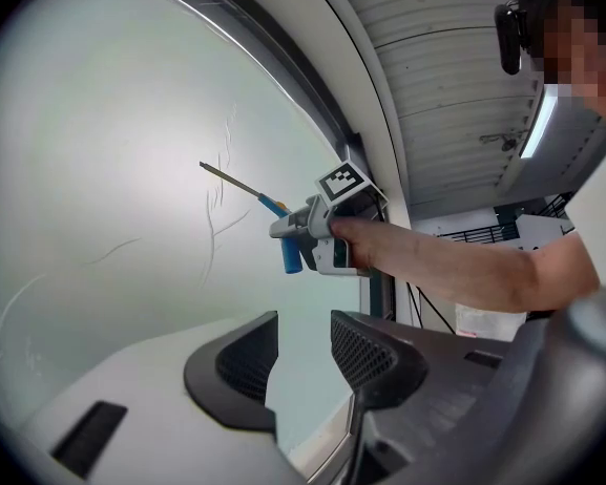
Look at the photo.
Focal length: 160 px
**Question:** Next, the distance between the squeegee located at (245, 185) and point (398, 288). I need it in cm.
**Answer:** 176.1

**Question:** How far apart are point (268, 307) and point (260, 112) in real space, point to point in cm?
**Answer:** 50.4

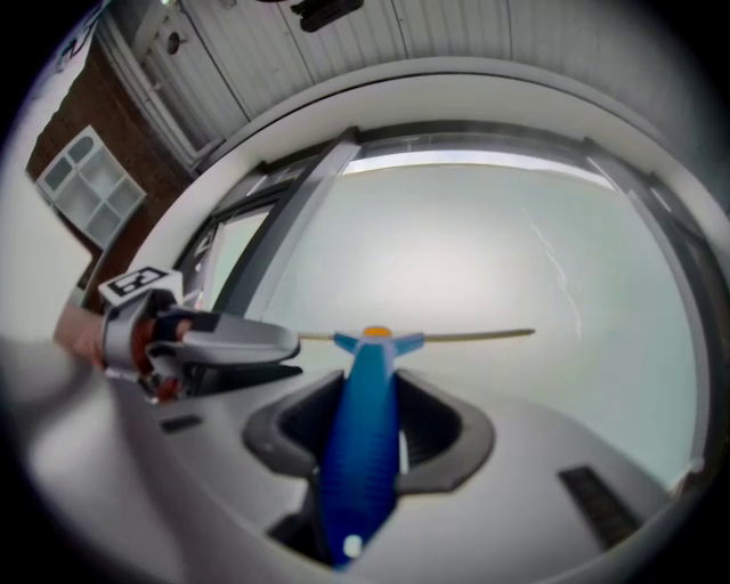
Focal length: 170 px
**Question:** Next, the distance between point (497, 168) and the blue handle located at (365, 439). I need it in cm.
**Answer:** 90.1

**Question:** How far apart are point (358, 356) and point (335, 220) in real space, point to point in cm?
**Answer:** 56.4

